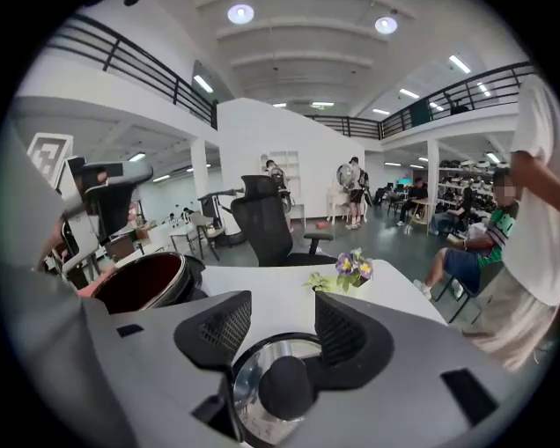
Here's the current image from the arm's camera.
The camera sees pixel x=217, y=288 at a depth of 0.43 m.
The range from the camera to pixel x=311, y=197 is 3.52 m.
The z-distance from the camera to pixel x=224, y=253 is 2.34 m.
